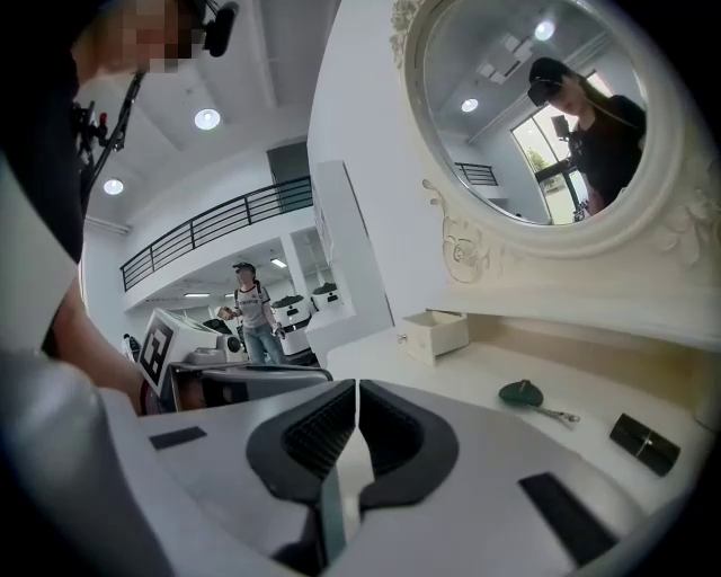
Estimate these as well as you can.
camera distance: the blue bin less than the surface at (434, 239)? I don't see a blue bin.
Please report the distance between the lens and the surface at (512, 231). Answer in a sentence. Its depth is about 9.5 inches.
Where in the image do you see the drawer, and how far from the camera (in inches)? (434, 331), 11.6 inches
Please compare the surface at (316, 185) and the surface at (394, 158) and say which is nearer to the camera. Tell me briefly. the surface at (394, 158)
